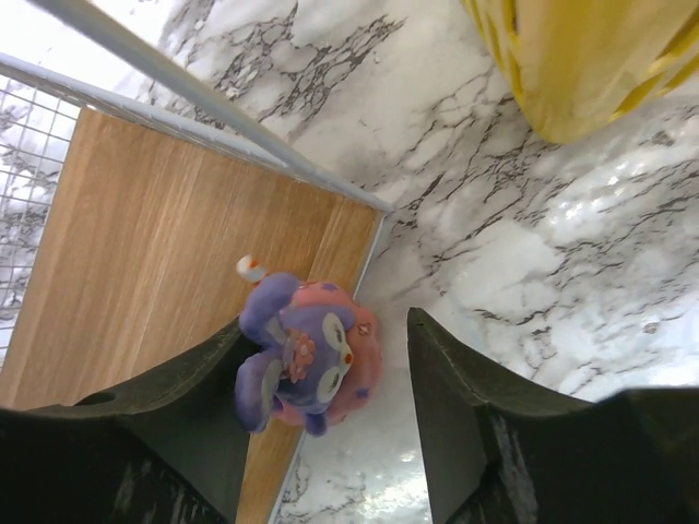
<question>Whether the yellow basket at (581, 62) is to the gripper's right.
[A] No
[B] Yes</question>
<answer>[B] Yes</answer>
<question>What lateral offset do the fingertips have to make up to be aligned with the pink strawberry-bear toy?</question>
<answer>0.004 m to the left</answer>
